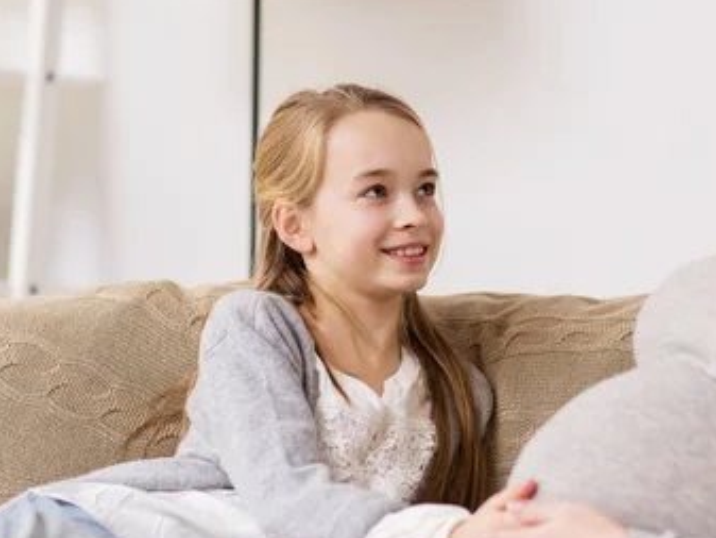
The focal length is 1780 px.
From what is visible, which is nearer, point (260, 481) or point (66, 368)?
point (260, 481)

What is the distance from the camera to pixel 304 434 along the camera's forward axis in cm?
180

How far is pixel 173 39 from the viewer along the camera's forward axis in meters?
3.34

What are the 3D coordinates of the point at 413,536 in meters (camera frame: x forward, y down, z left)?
(1.58, 0.24, -0.05)

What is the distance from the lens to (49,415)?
2075 millimetres

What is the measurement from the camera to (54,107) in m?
3.28

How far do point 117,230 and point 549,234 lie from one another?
2.88 ft

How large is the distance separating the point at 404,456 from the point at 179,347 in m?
0.36

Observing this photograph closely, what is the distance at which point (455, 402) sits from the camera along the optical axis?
200 centimetres

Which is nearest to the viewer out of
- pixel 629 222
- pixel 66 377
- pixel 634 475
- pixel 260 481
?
pixel 634 475

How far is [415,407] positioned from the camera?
1.99 metres

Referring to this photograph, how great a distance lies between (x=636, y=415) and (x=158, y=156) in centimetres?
202

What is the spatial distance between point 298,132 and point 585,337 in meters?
0.41

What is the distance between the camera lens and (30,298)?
2.23 m

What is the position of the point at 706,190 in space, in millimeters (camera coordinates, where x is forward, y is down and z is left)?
(2844, -127, -562)

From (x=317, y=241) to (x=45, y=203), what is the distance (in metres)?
1.38

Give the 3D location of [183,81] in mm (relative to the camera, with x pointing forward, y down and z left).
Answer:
(3320, -347, 323)

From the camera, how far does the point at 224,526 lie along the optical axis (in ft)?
6.01

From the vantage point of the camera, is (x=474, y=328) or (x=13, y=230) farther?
(x=13, y=230)

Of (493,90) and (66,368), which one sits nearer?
(66,368)

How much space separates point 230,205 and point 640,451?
1925 millimetres

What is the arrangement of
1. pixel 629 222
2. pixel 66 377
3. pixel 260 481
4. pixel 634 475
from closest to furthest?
pixel 634 475 → pixel 260 481 → pixel 66 377 → pixel 629 222

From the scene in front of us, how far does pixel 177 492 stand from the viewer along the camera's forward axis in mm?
1900
